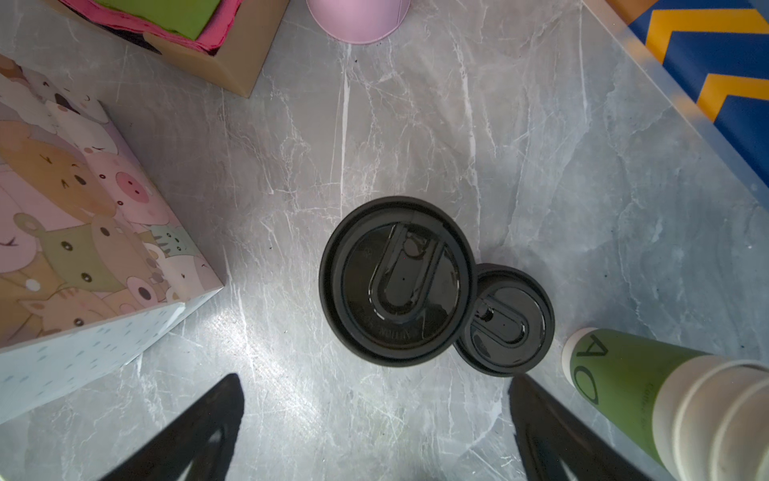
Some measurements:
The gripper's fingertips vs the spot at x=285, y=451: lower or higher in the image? higher
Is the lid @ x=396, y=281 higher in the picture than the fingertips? yes
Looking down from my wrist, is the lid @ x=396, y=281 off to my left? no
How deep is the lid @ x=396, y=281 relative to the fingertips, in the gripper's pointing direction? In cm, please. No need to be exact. 5
